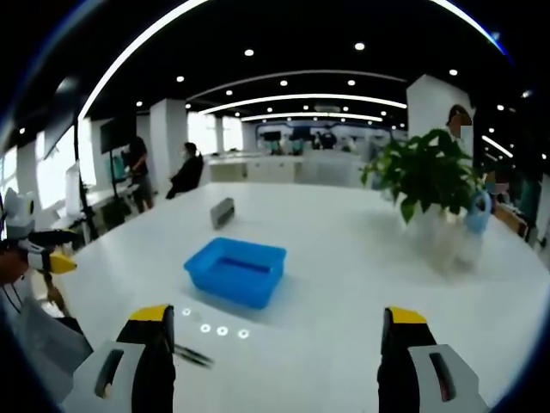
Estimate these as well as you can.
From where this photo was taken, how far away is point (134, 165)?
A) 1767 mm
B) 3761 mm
A
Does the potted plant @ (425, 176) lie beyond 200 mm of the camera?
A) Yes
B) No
A
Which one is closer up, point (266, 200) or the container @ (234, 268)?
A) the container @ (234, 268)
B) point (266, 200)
A
